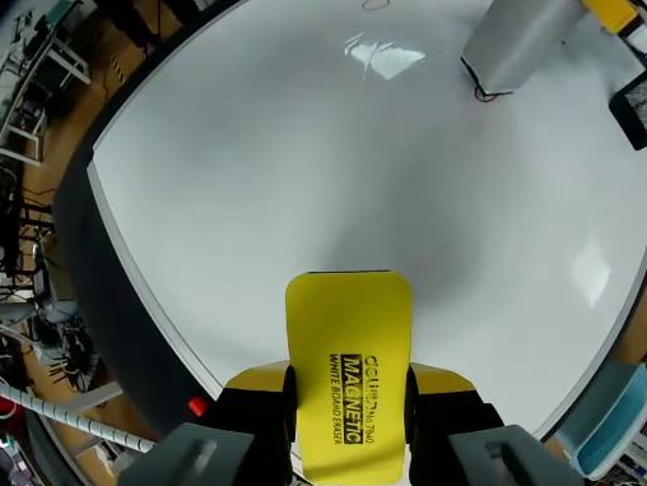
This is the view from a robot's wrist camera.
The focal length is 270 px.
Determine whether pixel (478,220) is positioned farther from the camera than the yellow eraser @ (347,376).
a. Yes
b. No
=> a.
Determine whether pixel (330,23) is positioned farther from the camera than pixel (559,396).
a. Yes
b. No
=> a.
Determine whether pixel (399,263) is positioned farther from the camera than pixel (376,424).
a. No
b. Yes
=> b.
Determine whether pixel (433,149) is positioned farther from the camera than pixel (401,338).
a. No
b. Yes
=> b.
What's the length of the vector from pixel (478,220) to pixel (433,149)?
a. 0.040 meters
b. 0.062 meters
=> b.
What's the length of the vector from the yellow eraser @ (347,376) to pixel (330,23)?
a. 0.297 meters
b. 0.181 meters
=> a.
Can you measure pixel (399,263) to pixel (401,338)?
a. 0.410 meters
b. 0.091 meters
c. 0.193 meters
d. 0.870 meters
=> b.
